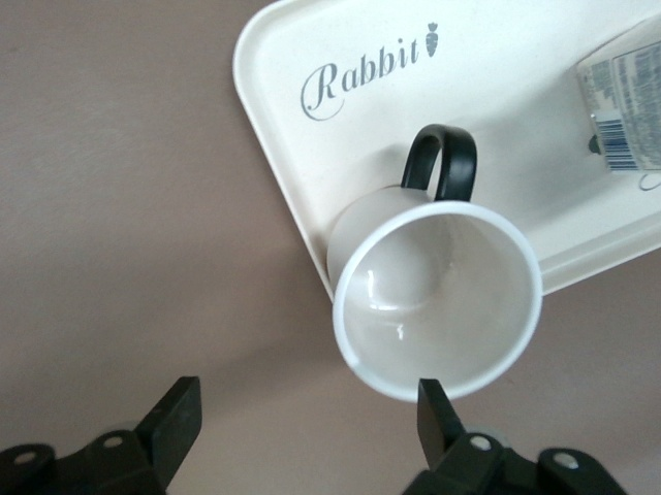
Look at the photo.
The spot at (576, 251) appears at a camera distance of 27 centimetres.
The z-distance from the camera to the spot at (259, 227) is 25 centimetres.
When the spot at (335, 465) and the spot at (439, 119) are compared by distance to the camera, the closer is the spot at (439, 119).
Seen from the camera, the spot at (306, 351) lies further off than the spot at (547, 474) by about 18 centimetres.
distance from the spot at (576, 251) to the spot at (547, 474) is roughly 22 centimetres
The spot at (439, 119) and the spot at (250, 310) sit about 17 centimetres from each other.
